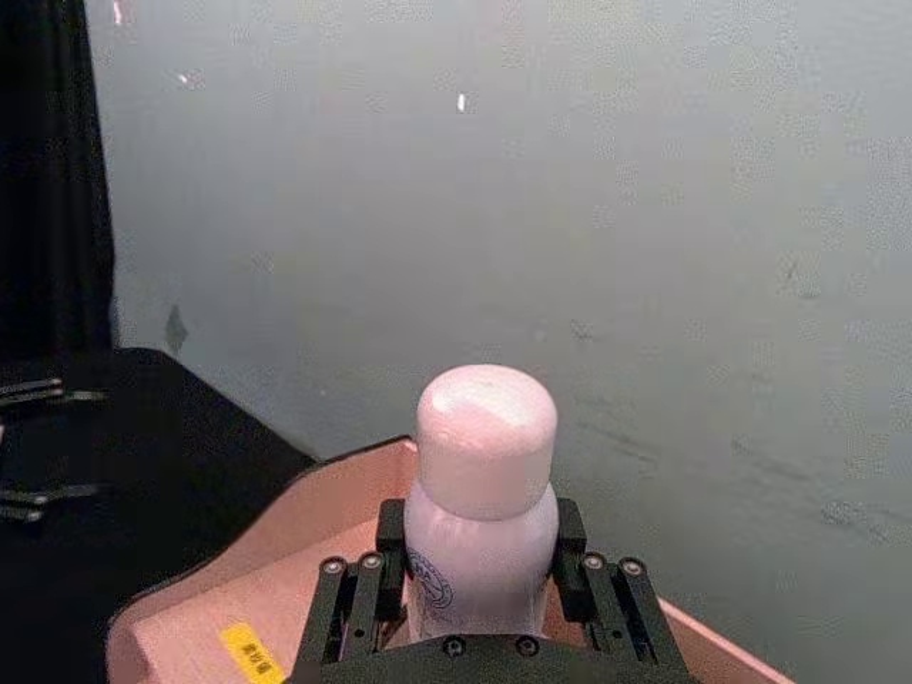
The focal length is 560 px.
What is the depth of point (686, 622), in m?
0.25
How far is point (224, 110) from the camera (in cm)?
61.0
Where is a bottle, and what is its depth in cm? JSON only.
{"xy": [479, 505], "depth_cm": 13.0}
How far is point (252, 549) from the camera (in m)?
0.32
